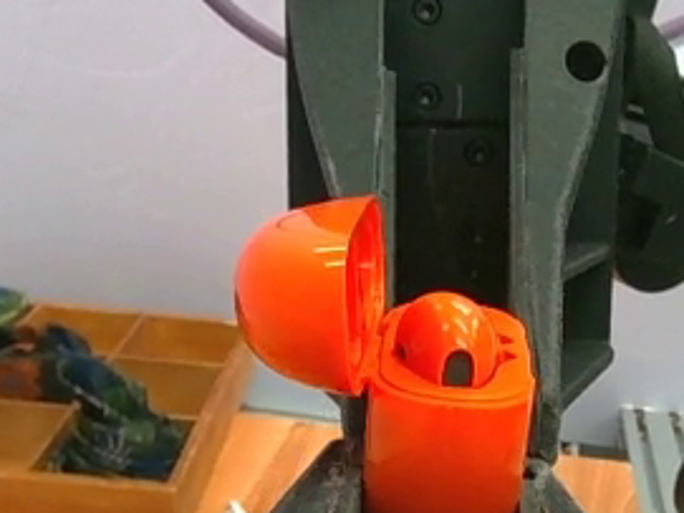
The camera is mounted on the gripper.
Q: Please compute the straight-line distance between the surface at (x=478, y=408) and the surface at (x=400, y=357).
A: I get 1.3 centimetres.
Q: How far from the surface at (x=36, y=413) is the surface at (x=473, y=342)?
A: roughly 58.8 centimetres
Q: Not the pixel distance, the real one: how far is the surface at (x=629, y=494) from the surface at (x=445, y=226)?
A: It comes to 53.2 centimetres.
